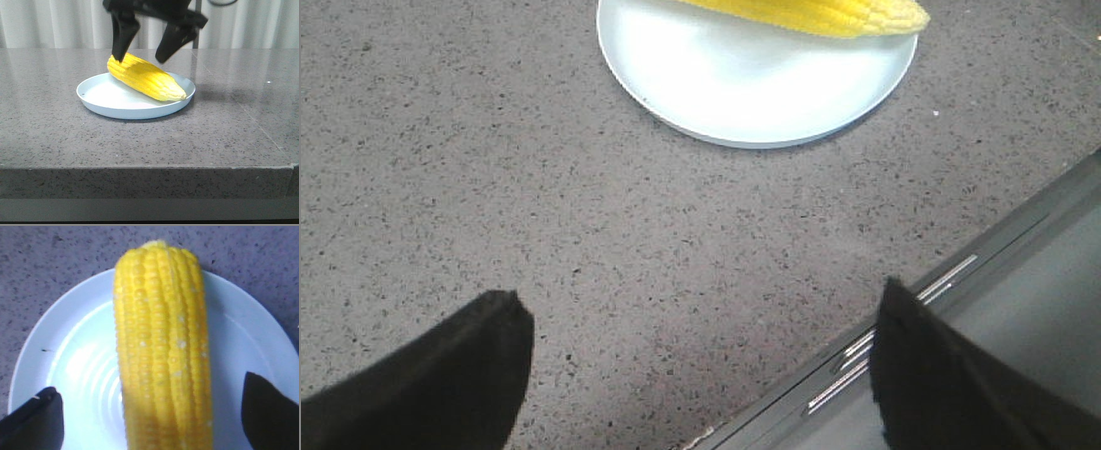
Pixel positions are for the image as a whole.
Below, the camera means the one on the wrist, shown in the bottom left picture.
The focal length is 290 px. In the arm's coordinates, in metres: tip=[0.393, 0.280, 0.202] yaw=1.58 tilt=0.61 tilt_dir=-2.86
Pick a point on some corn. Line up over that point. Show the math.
Corn: at (162, 357)
Where the gripper would land: (165, 403)
Gap right in the image ≈ 0.000 m
Gap up in the image ≈ 0.022 m
Image right, in the arm's axes = (cos(yaw), sin(yaw)) = (cos(1.58), sin(1.58)) = (-0.009, 1.000)
Image up, in the arm's axes = (-sin(yaw), cos(yaw)) = (-1.000, -0.009)
Move = gap right * image right + gap up * image up = 0.000 * (-0.009, 1.000) + 0.022 * (-1.000, -0.009) = (-0.022, 0.000) m
Target = tip + move = (0.393, 0.280) + (-0.022, 0.000) = (0.371, 0.280) m
Distance to move = sqrt((-0.022)^2 + 0.000^2) = 0.022 m
Already lined up (within 0.02 m)? 0.022 >= 0.02, so no
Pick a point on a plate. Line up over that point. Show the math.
Plate: at (69, 357)
Where the gripper would land: (165, 403)
Gap right in the image ≈ -0.074 m
Gap up in the image ≈ 0.031 m
Image right, in the arm's axes = (cos(yaw), sin(yaw)) = (cos(1.58), sin(1.58)) = (-0.009, 1.000)
Image up, in the arm's axes = (-sin(yaw), cos(yaw)) = (-1.000, -0.009)
Move = gap right * image right + gap up * image up = -0.074 * (-0.009, 1.000) + 0.031 * (-1.000, -0.009) = (-0.030, -0.074) m
Target = tip + move = (0.393, 0.280) + (-0.030, -0.074) = (0.363, 0.206) m
Distance to move = sqrt((-0.030)^2 + (-0.074)^2) = 0.080 m
Already lined up (within 0.02 m)? 0.080 >= 0.02, so no
